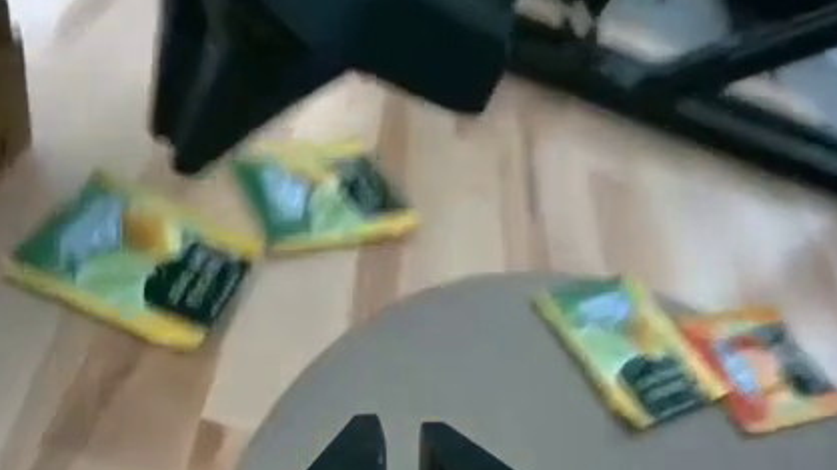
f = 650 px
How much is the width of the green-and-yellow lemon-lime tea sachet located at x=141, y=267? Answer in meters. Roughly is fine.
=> 0.08 meters.
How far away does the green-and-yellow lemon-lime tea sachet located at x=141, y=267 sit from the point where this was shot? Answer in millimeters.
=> 246 millimeters.
